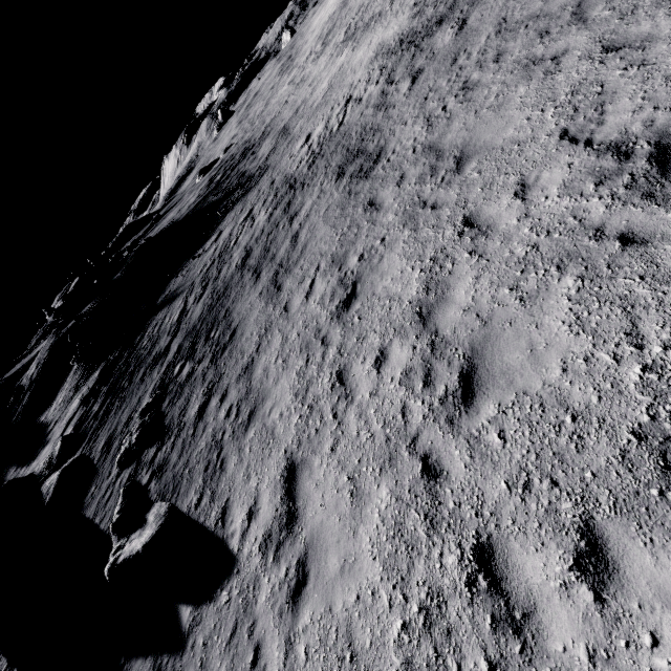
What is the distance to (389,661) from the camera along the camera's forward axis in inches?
158

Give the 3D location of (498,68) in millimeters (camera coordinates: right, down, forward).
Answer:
(4324, -7077, 8898)

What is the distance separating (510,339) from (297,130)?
914 inches

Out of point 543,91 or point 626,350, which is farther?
point 543,91

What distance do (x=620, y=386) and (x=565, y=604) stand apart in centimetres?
232

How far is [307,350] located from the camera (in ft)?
28.0

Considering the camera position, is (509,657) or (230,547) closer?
(509,657)

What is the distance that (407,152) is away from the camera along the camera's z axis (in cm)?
1017

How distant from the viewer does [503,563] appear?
3.72 m

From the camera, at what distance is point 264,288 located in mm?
12328

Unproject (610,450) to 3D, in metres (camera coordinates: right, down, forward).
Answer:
(2.93, 1.22, 3.57)

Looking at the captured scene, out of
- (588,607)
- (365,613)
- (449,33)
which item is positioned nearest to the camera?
(588,607)

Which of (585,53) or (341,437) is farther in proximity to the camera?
(585,53)

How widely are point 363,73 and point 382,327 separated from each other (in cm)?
1814

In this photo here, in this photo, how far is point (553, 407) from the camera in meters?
4.14

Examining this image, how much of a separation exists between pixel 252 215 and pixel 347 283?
12157mm

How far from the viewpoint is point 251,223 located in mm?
17844

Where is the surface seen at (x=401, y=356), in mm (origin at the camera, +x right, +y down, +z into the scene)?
(1228, 403, 6285)

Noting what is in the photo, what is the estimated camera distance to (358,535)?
5117mm

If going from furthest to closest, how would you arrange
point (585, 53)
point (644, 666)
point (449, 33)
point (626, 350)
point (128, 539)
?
point (449, 33)
point (128, 539)
point (585, 53)
point (626, 350)
point (644, 666)

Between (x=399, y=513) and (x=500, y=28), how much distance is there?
13.2 meters

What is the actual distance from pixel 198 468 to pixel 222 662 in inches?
173

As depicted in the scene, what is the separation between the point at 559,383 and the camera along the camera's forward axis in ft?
13.9
